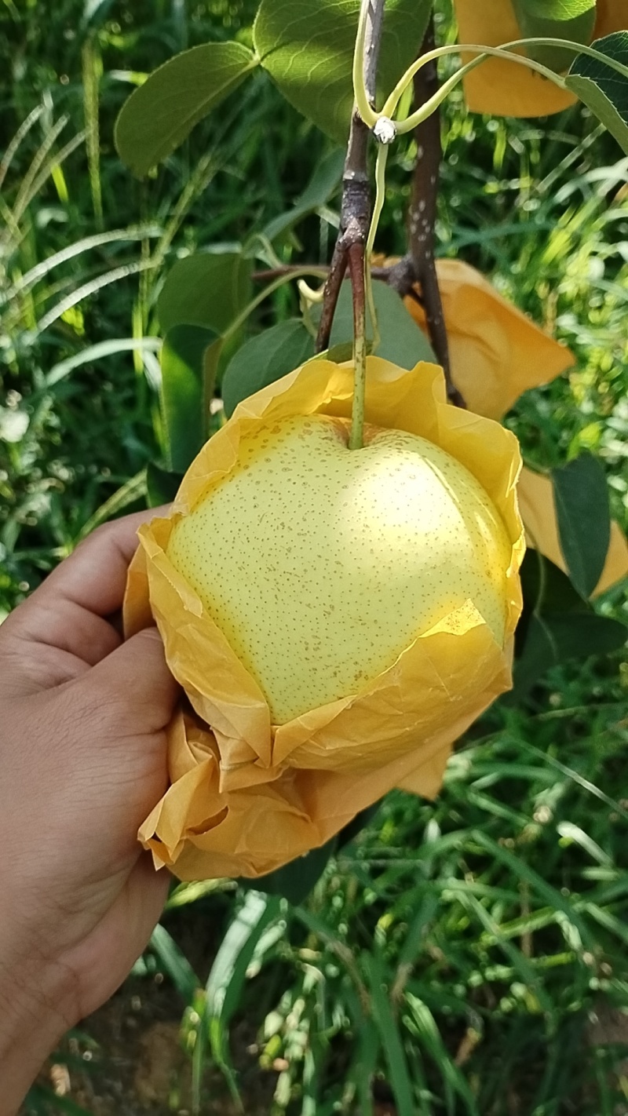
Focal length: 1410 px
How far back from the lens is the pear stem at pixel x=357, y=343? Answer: 15 inches
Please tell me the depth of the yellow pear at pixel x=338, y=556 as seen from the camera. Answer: 15 inches
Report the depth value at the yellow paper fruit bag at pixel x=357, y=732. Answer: 15 inches
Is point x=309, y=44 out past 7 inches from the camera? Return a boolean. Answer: true
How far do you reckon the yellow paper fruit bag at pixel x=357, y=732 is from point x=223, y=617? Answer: 2 inches
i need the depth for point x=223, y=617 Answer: 15 inches
